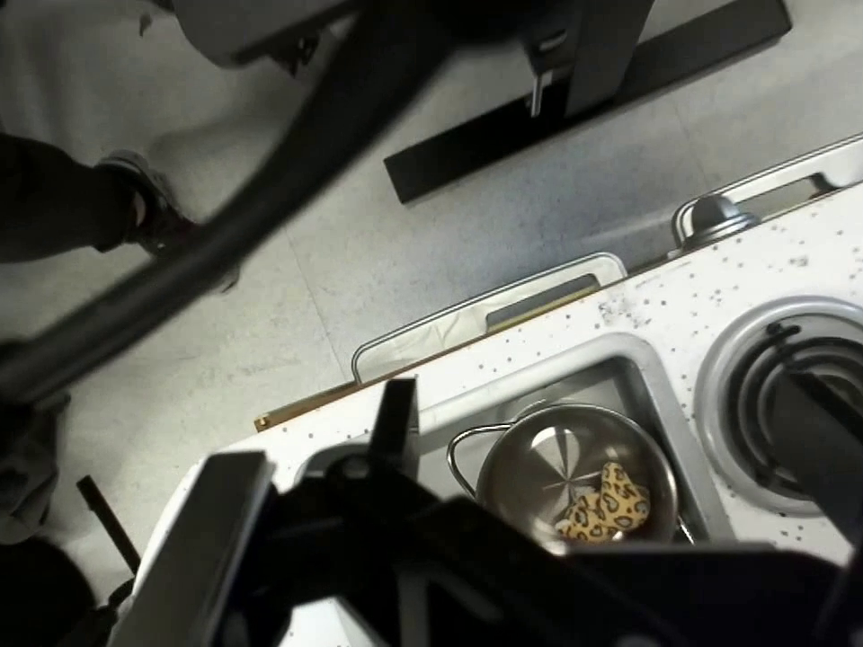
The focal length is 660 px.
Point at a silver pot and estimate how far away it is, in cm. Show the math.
Position in the image: (554, 447)
Endpoints: (452, 472), (671, 472)
Size in pixels = 671 − 452 = 219 px
Physical size ≈ 14.1 cm
Depth = focal length × physical size / size in pixels = 660 × 14.1 / 219 = 42.5 cm
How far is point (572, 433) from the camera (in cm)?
42.2
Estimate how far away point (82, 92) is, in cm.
98.2
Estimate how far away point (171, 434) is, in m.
1.00
